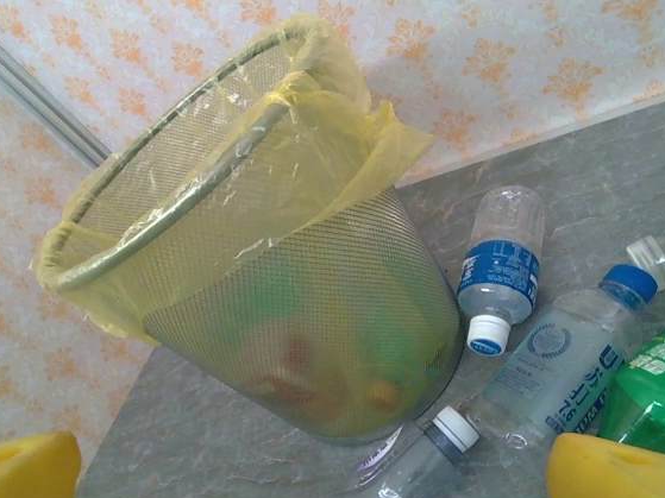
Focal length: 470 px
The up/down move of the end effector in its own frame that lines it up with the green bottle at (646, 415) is 110 mm down.
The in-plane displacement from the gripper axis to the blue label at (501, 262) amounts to 154 mm to the right and 80 mm down.
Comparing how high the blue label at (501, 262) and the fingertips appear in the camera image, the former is higher.
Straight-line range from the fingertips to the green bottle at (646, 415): 255 mm.
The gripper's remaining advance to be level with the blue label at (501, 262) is 282 mm.
